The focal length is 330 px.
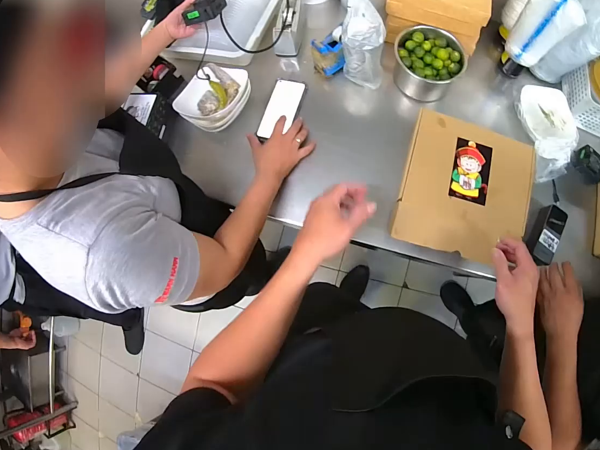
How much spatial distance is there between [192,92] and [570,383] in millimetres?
968

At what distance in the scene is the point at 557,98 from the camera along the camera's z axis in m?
0.589

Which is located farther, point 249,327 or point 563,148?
point 563,148

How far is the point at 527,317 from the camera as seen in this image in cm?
40.1

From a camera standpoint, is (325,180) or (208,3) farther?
(325,180)

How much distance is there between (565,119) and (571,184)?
0.163m

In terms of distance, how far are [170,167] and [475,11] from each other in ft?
2.163

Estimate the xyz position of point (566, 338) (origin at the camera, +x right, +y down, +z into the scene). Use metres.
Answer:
(0.464, 0.209, 0.423)

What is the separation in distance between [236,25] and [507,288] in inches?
29.45

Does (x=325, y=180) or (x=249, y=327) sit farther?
(x=325, y=180)

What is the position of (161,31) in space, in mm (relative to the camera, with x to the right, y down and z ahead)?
(-323, -420, 603)

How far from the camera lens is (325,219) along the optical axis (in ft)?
1.521

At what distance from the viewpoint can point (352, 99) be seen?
797 millimetres

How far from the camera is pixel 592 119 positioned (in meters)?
0.552

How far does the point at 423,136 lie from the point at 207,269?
18.12 inches

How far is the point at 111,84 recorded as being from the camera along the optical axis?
487 mm

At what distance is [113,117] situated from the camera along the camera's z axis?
1.486 feet

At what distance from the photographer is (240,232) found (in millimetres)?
560

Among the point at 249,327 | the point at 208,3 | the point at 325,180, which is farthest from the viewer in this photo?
the point at 325,180

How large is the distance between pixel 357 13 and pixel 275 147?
1.048 ft

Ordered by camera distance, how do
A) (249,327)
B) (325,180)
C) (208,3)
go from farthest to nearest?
(325,180) > (208,3) > (249,327)

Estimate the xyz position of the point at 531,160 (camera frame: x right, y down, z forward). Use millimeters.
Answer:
(477, -134, 561)

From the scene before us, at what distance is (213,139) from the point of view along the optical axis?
2.507 ft
